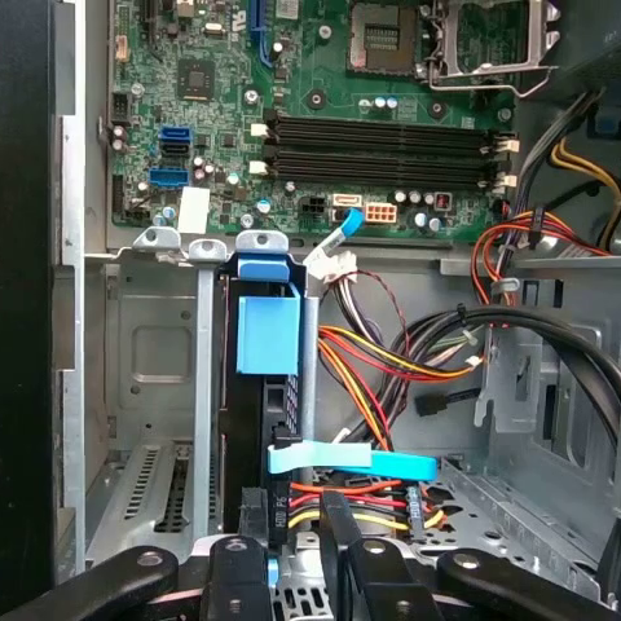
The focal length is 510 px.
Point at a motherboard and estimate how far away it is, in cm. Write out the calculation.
Pixel: (282, 115)
Edge pixels: (110, 120), (511, 120)
Size in pixels = 511 - 110 = 401 px
Real size ≈ 24.3 cm
Depth = focal length · real size / size in pixels = 510 · 24.3 / 401 = 30.9 cm
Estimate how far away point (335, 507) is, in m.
0.141
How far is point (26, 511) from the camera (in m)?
0.153
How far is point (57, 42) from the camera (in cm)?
14.6
